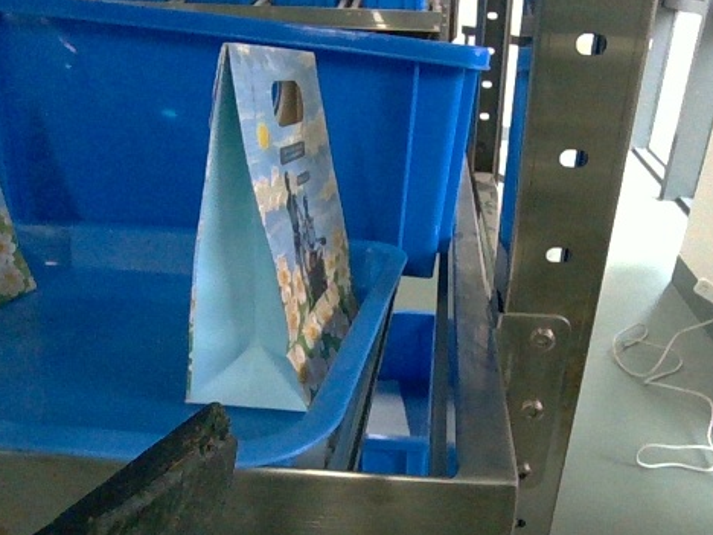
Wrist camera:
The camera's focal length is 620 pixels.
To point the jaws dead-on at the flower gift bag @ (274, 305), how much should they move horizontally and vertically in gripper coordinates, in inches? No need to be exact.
Go 3 inches to the left and 3 inches down.

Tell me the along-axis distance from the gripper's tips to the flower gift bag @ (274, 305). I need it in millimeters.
Something like 145 millimeters.

